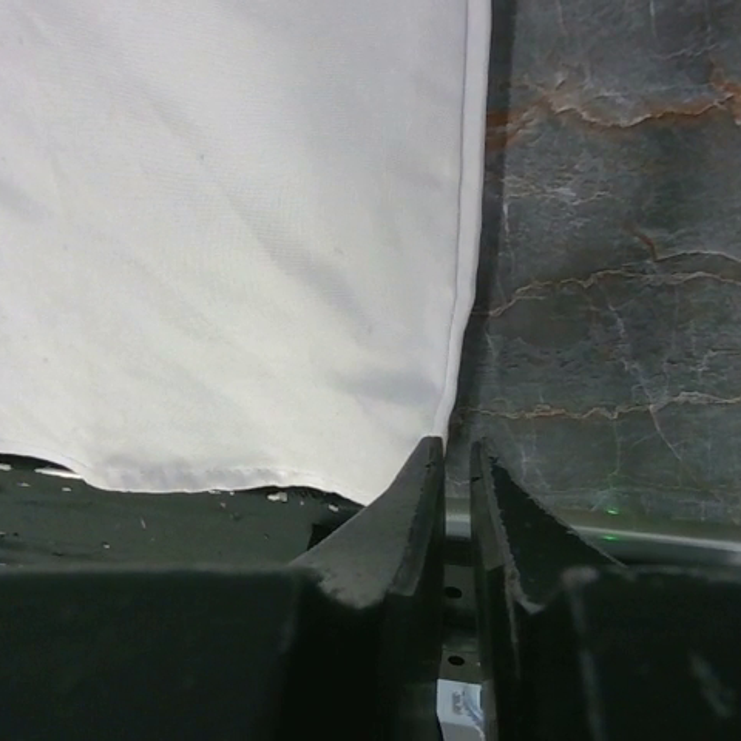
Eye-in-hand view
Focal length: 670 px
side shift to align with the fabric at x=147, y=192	Left 2.8 inches.
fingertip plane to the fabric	1.9 inches.
